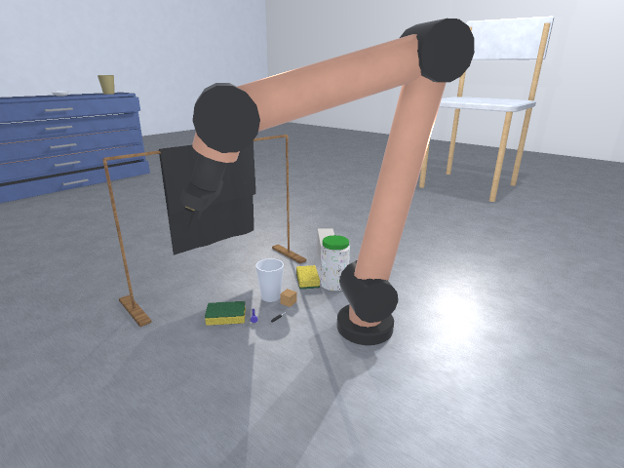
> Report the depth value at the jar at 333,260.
112.7cm.
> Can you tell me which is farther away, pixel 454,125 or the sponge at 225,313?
Pixel 454,125.
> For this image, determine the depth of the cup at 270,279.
107.9cm.
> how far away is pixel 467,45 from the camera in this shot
72.9cm.
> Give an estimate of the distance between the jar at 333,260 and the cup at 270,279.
18.9cm.
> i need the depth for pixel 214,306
104.3cm.
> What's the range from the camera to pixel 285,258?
136.9cm.
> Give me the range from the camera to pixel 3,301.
110.9cm.
